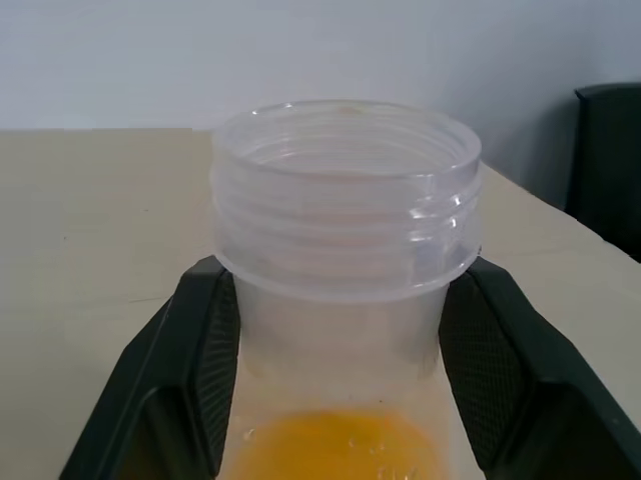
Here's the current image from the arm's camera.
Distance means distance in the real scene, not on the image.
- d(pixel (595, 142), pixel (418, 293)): 94.1 centimeters
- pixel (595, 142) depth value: 80.0 centimeters
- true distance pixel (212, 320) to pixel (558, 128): 98.8 centimeters
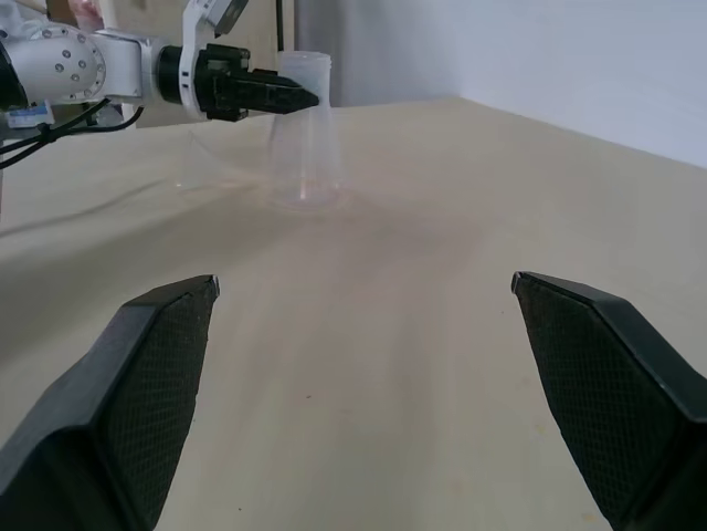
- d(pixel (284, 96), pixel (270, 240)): 11.8 centimeters
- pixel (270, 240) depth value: 36.6 centimeters
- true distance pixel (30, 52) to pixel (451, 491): 38.4 centimeters
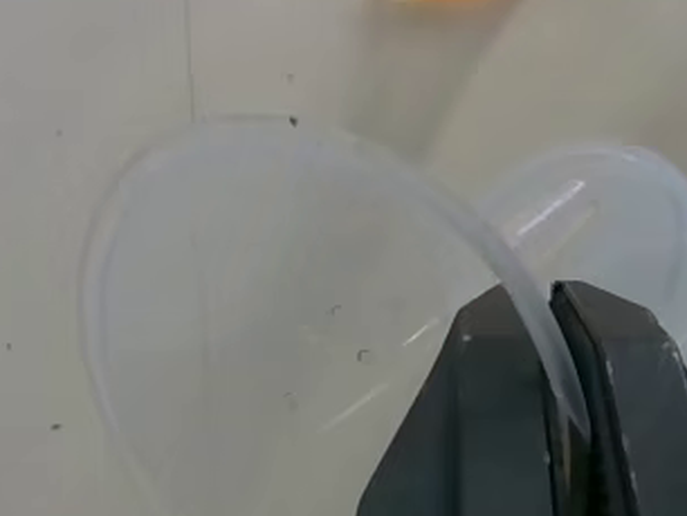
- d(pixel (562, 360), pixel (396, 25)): 38.3 centimeters
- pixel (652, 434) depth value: 6.3 centimeters
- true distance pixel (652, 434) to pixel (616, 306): 1.8 centimeters
